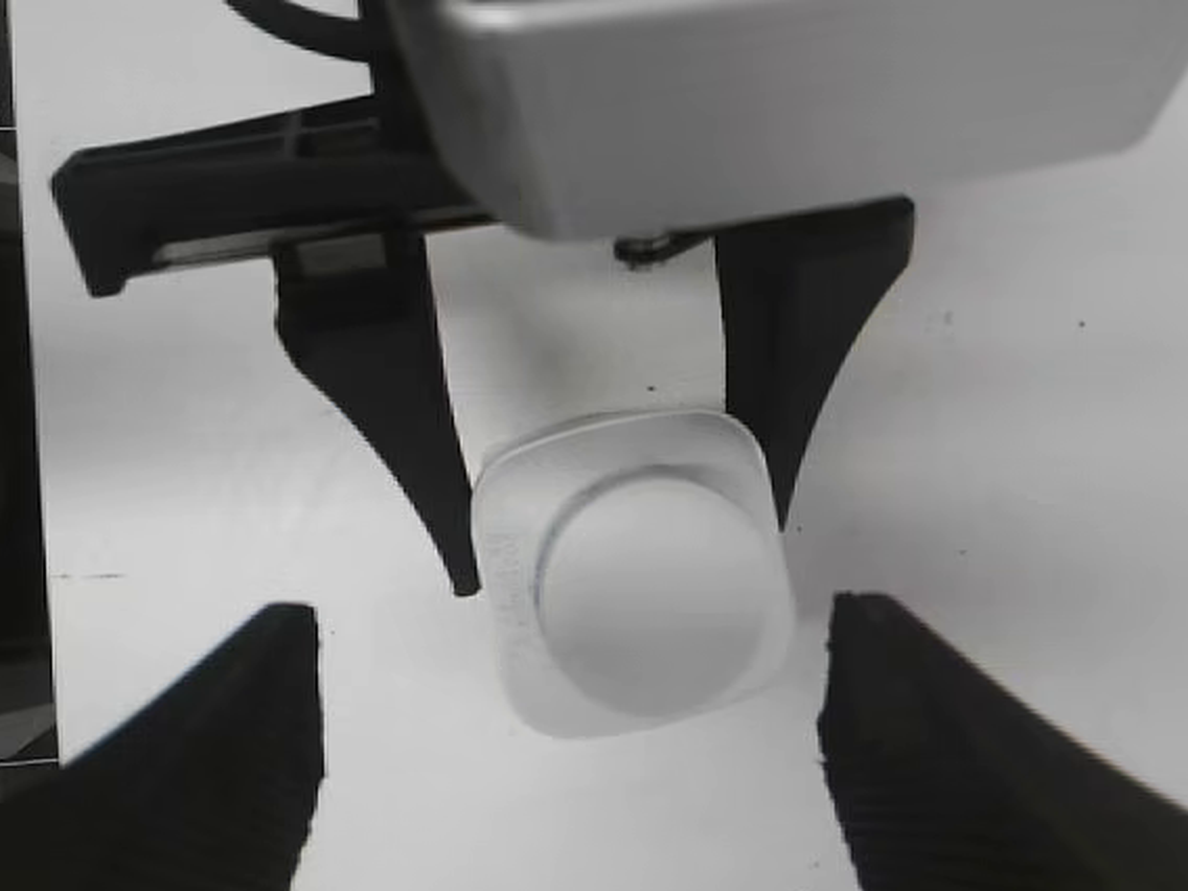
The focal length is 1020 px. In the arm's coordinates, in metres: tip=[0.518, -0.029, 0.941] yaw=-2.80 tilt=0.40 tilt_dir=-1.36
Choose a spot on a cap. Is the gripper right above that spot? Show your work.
Cap: at (659, 586)
Where the gripper would land: (558, 608)
Gap right in the picture ≈ 0.017 m
Gap up in the picture ≈ 0.003 m
Picture right, in the arm's axes = (cos(yaw), sin(yaw)) = (cos(-2.80), sin(-2.80)) = (-0.942, -0.335)
Picture up, in the arm's axes = (-sin(yaw), cos(yaw)) = (0.335, -0.942)
Move = gap right × picture right + gap up × picture up = 0.017 × (-0.942, -0.335) + 0.003 × (0.335, -0.942) = (-0.015, -0.009) m
Target = tip + move = (0.518, -0.029) + (-0.015, -0.009) = (0.503, -0.038) m
Distance to move = √((-0.015)² + (-0.009)²) = 0.017 m
Lined up (within 0.02 m)? 0.017 < 0.02, so yes
